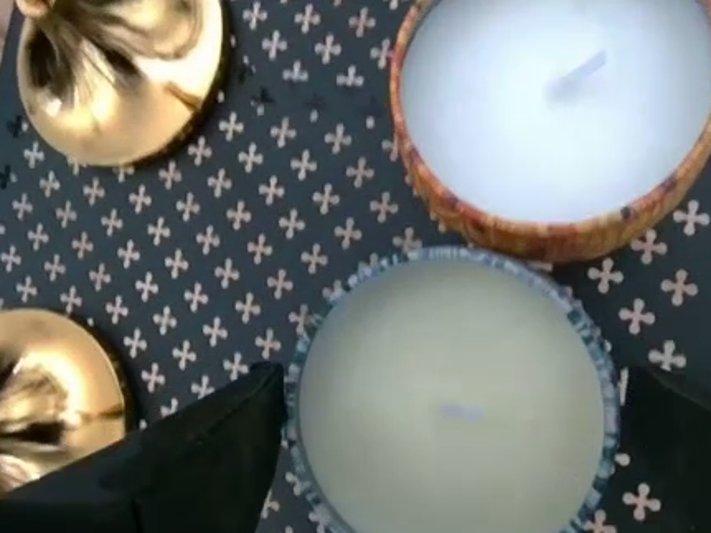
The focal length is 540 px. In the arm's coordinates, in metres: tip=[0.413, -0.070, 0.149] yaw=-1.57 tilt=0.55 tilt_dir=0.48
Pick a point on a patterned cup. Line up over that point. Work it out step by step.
Patterned cup: at (449, 408)
Going straight down, the gripper lands at: (462, 392)
Gap right in the picture ≈ -0.001 m
Gap up in the picture ≈ -0.002 m
Picture right, in the arm's axes = (cos(yaw), sin(yaw)) = (cos(-1.57), sin(-1.57)) = (0.001, -1.000)
Picture up, in the arm's axes = (-sin(yaw), cos(yaw)) = (1.000, 0.001)
Move = gap right × picture right + gap up × picture up = -0.001 × (0.001, -1.000) + (-0.002) × (1.000, 0.001) = (-0.002, 0.001) m
Goal = tip + move = (0.413, -0.070) + (-0.002, 0.001) = (0.411, -0.069) m
Distance to move = √((-0.002)² + 0.001²) = 0.002 m
Lined up to begin with (within 0.02 m)? 0.002 < 0.02, so yes
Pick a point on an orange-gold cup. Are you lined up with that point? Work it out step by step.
Orange-gold cup: at (558, 111)
Going straight down, the gripper lands at: (462, 392)
Gap right in the picture ≈ 0.021 m
Gap up in the picture ≈ 0.050 m
Picture right, in the arm's axes = (cos(yaw), sin(yaw)) = (cos(-1.57), sin(-1.57)) = (0.001, -1.000)
Picture up, in the arm's axes = (-sin(yaw), cos(yaw)) = (1.000, 0.001)
Move = gap right × picture right + gap up × picture up = 0.021 × (0.001, -1.000) + 0.050 × (1.000, 0.001) = (0.050, -0.021) m
Goal = tip + move = (0.413, -0.070) + (0.050, -0.021) = (0.463, -0.091) m
Distance to move = √(0.050² + (-0.021)²) = 0.054 m
Lined up (within 0.02 m)? 0.054 ≥ 0.02, so no
